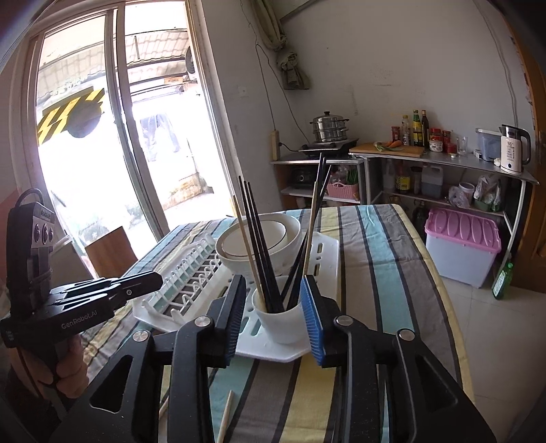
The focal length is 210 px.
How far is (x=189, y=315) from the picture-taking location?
30.7 centimetres

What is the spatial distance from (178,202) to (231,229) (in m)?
3.17

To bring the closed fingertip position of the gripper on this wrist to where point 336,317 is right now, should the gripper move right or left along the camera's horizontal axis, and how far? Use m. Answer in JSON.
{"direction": "right", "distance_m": 0.027}

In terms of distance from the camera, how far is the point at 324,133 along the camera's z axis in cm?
132.8

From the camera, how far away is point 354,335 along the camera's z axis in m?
0.07

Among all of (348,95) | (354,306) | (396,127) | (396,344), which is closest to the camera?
(396,344)

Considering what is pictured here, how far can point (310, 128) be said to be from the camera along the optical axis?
1.69 m

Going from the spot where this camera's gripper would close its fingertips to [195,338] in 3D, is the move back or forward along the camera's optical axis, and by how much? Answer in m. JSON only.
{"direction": "back", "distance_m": 0.062}

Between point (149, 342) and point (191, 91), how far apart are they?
3478 millimetres

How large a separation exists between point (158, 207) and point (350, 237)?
1.16 meters

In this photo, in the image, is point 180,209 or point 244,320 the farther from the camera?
point 180,209

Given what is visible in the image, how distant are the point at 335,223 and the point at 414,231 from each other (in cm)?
19.8

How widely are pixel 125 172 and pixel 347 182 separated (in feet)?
4.61

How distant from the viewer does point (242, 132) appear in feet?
4.49

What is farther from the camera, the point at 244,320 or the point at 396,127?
the point at 396,127

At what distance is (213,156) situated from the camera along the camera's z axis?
153.5 cm

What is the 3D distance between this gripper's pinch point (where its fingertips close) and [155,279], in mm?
123

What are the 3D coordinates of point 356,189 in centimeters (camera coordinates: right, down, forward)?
(53.9, -24.5, 124.0)

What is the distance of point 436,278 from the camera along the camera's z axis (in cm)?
26.2

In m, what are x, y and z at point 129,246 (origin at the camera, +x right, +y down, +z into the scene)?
(-0.831, 0.106, 1.021)

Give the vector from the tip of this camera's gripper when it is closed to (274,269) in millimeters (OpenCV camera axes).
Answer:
(4, 26, 193)

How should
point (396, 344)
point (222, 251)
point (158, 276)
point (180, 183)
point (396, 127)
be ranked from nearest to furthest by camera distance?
point (396, 344) → point (158, 276) → point (222, 251) → point (396, 127) → point (180, 183)

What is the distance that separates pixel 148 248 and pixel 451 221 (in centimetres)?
195.2

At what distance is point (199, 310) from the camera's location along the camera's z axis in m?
0.33

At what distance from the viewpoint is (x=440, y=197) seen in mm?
1061

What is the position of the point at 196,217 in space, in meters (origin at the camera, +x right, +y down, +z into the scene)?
(-1.067, -0.164, 2.872)

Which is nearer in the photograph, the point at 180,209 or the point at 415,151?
the point at 415,151
